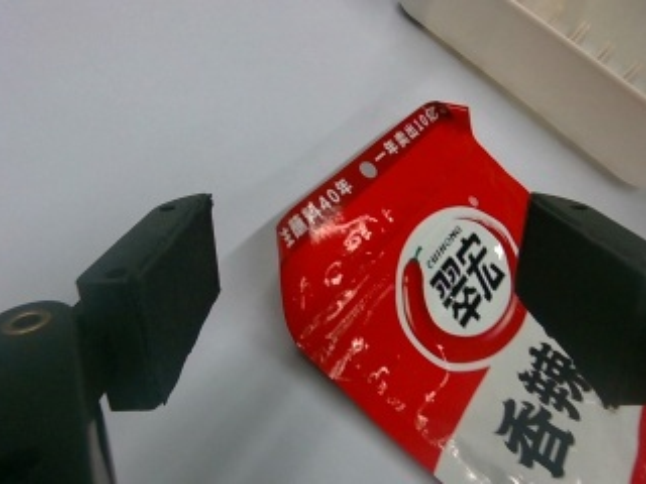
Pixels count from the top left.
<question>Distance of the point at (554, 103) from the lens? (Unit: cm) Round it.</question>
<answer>The point at (554, 103) sits about 26 centimeters away.</answer>
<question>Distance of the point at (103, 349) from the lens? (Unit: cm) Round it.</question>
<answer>The point at (103, 349) sits about 7 centimeters away.</answer>
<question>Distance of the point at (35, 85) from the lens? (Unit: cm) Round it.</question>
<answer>The point at (35, 85) sits about 19 centimeters away.</answer>
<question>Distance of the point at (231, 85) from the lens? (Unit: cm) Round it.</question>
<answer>The point at (231, 85) sits about 22 centimeters away.</answer>
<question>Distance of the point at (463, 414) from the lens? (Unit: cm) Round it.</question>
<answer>The point at (463, 414) sits about 16 centimeters away.</answer>
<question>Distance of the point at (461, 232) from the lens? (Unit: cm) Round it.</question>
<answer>The point at (461, 232) sits about 21 centimeters away.</answer>
